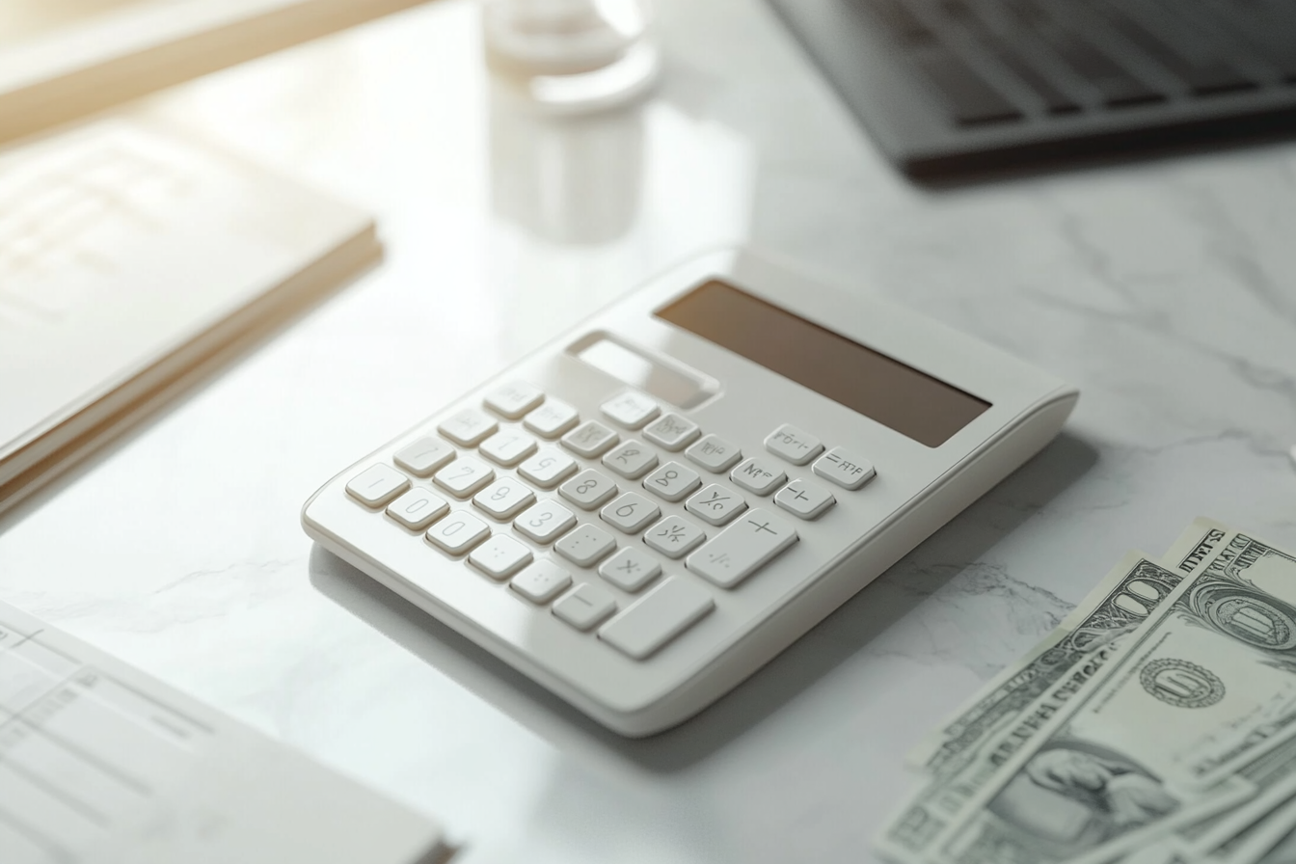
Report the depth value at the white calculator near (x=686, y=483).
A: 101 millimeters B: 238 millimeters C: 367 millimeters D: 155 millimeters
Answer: C
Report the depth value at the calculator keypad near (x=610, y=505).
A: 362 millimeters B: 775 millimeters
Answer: A
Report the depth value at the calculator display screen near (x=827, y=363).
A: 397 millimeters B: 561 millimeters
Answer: A
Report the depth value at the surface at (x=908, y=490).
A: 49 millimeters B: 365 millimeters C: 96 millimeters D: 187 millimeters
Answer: B
